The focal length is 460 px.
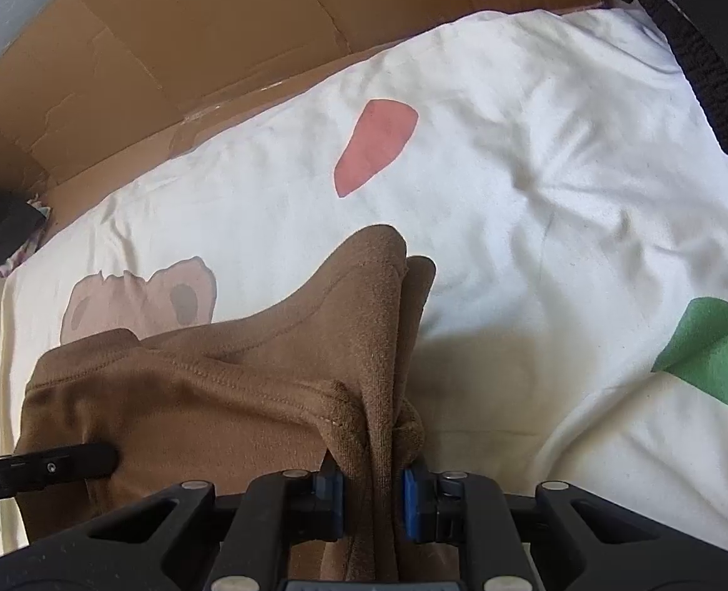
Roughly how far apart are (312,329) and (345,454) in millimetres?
46

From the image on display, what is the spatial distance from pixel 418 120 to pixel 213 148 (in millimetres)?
189

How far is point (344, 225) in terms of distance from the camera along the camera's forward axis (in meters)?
0.269

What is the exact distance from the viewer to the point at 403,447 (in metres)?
0.123

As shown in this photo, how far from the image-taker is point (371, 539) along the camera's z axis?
0.362 ft

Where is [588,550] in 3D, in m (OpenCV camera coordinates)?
(0.037, 0.041, 0.061)

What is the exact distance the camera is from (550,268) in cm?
20.4

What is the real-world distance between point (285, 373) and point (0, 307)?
0.511m

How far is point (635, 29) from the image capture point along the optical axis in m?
0.241

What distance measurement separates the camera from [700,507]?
132mm

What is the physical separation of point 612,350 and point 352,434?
0.401 feet

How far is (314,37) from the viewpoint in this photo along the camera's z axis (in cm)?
36.9

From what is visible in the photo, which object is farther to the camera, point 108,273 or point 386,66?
point 108,273

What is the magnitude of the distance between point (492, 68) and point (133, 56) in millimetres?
361

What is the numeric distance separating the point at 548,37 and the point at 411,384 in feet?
0.777

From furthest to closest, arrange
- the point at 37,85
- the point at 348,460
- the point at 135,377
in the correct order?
the point at 37,85 → the point at 135,377 → the point at 348,460

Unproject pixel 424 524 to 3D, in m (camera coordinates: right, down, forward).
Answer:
(0.012, 0.047, 0.087)

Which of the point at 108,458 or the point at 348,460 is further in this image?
the point at 108,458

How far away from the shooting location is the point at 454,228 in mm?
236

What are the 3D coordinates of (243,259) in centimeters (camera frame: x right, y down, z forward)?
(-7.8, -2.4, 29.3)

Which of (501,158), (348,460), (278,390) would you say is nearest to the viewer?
(348,460)

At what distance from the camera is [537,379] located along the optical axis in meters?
0.186
